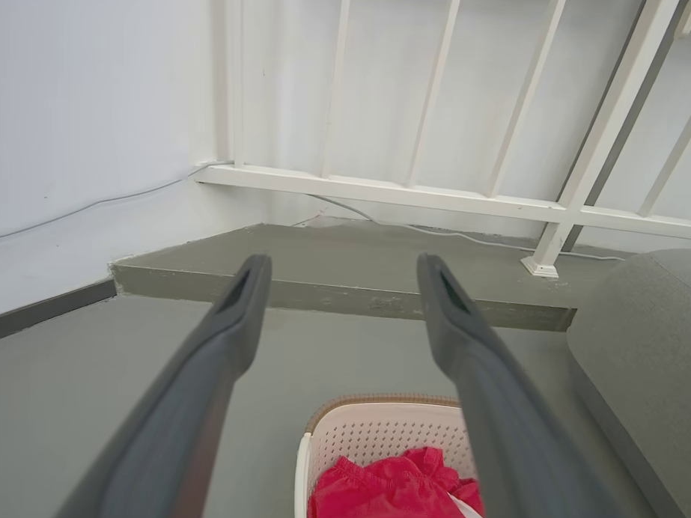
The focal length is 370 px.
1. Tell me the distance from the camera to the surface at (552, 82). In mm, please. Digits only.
817
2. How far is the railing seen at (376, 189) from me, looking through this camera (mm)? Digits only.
784
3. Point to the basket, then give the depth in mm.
(370, 435), 501 millimetres
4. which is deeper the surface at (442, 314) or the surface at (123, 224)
surface at (123, 224)
